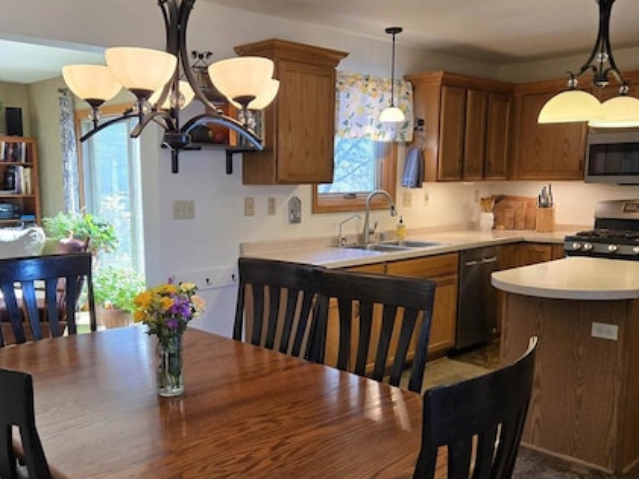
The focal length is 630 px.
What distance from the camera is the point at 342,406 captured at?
5.41ft

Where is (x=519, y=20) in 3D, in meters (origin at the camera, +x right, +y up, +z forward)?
(1.29, 1.41, 4.32)

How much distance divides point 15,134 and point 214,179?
4040 mm

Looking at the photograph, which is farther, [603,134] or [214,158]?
[603,134]

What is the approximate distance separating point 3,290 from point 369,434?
1.64 meters

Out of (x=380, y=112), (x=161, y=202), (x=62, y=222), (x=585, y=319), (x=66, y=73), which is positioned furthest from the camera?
(x=62, y=222)

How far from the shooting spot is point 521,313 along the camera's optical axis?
10.4ft

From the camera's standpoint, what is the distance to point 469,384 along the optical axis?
3.17ft

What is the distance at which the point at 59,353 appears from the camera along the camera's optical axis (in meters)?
2.07

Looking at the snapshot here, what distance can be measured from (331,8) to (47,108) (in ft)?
13.4

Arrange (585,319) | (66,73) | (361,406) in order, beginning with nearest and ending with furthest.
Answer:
(361,406) → (66,73) → (585,319)

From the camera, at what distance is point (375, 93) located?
188 inches

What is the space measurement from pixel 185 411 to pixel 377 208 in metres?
3.58

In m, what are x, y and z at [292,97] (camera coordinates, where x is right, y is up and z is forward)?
(-0.17, 0.84, 3.81)

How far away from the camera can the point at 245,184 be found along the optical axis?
397 cm

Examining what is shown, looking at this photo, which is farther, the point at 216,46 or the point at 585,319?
the point at 216,46

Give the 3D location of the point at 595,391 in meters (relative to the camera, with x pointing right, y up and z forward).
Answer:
(1.26, -0.70, 2.97)

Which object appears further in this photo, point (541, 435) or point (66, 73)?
point (541, 435)

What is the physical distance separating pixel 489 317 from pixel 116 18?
3492 mm

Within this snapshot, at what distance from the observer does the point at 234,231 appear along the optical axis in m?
3.95

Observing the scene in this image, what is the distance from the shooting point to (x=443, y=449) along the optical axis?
1.44 metres

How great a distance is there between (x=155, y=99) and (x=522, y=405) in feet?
4.91

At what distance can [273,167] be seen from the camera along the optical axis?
12.4 feet
